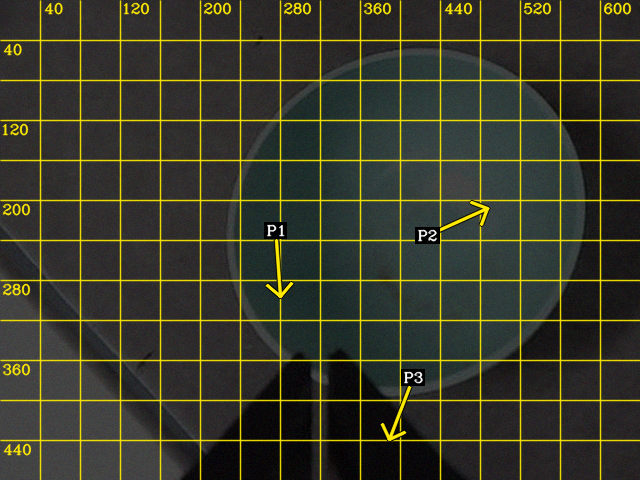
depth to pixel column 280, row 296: 27.7 cm
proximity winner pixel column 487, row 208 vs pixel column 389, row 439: Pixel column 389, row 439
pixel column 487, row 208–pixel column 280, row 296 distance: 8.8 cm
